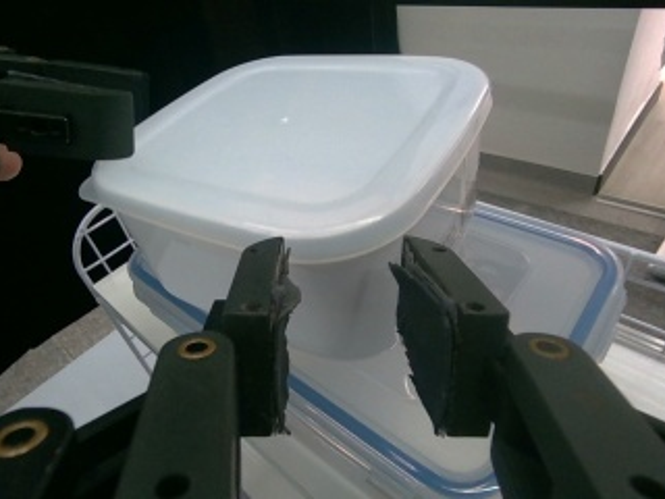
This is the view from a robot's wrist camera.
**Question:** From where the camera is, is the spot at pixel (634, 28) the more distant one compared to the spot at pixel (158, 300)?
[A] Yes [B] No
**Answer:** A

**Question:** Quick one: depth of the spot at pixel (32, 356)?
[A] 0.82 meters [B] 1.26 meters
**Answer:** B

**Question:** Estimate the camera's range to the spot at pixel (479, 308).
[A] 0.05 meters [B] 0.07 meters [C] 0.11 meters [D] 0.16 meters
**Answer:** B

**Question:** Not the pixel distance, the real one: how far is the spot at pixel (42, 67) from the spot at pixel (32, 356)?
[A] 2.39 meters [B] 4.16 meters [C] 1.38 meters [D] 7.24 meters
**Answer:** C

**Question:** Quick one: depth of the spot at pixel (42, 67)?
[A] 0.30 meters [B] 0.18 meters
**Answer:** B

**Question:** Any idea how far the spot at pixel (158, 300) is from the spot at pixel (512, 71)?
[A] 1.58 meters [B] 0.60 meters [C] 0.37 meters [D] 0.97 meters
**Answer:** A

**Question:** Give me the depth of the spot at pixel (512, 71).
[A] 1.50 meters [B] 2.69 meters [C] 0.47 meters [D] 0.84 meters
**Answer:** A

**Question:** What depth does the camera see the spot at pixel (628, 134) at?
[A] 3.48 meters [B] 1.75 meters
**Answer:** B

